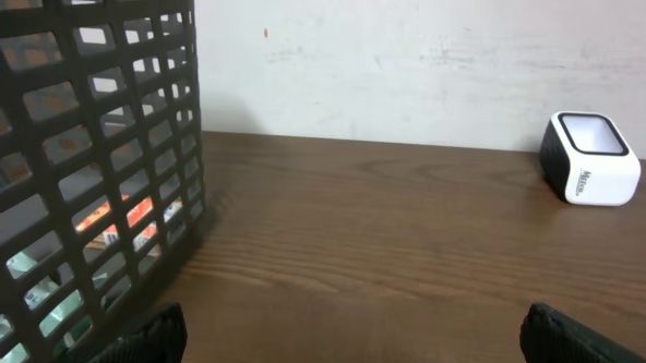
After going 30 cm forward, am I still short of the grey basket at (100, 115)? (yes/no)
no
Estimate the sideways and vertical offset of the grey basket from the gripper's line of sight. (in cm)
15.0 left and 2.4 up
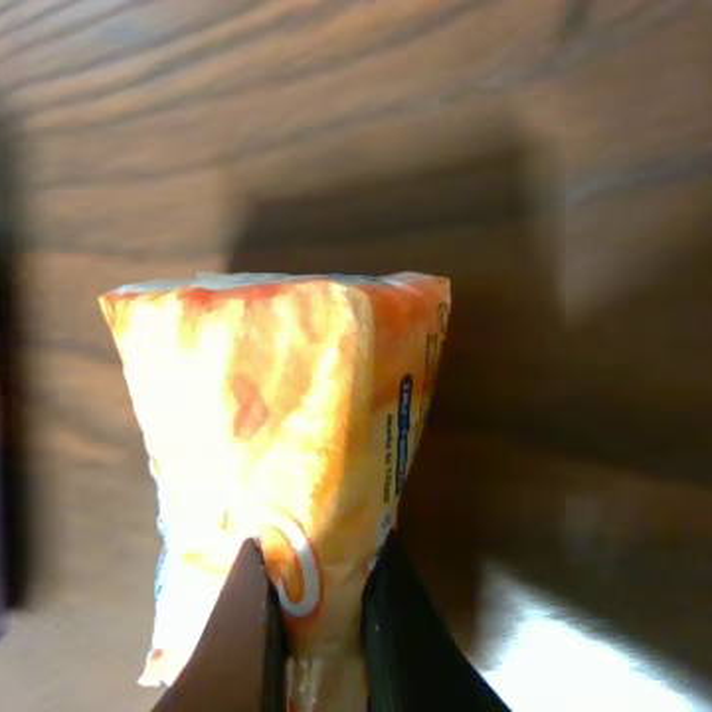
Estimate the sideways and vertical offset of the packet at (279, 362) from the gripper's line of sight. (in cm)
0.3 left and 4.0 up
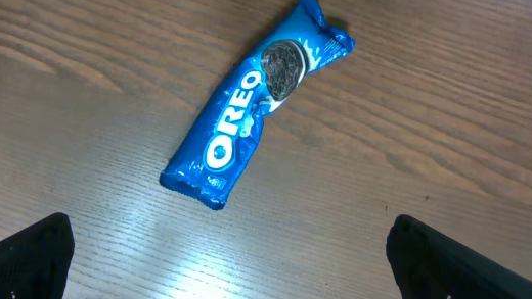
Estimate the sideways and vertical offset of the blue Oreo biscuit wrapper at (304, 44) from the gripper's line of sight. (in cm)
5.9 right and 0.8 up
